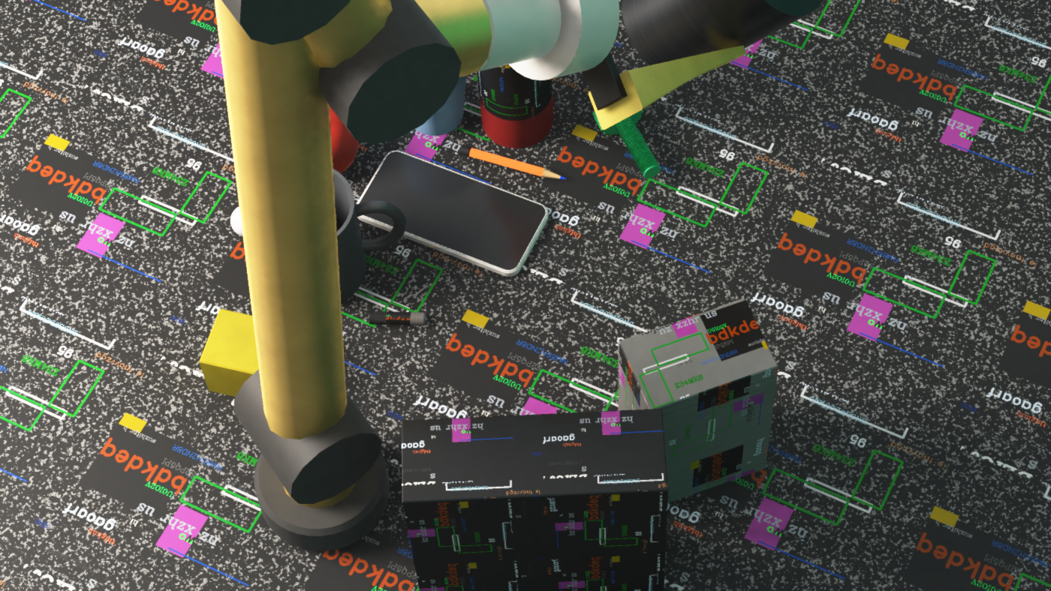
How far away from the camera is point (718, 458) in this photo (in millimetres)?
1643

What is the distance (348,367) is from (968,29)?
0.602 metres

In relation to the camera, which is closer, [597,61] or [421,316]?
[597,61]

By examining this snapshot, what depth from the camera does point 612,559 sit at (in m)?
1.559

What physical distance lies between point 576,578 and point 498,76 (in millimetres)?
417

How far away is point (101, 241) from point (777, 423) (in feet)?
1.853

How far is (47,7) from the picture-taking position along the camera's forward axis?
193.8 centimetres

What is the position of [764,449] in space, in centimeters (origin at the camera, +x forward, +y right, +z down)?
(165.9, 17.7, 11.5)

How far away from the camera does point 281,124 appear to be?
1.255 meters

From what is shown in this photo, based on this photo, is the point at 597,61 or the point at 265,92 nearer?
the point at 265,92

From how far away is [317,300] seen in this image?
1.417 meters

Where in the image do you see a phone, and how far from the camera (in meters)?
[456,213], 1.806 meters

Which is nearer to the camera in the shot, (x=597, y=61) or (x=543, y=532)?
(x=597, y=61)

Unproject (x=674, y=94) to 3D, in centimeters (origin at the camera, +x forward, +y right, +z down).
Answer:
(186.8, 12.5, -16.8)

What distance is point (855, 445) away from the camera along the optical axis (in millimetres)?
1697

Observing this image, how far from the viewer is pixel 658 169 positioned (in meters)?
1.806

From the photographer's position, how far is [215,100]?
6.174 feet

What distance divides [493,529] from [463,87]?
451 mm
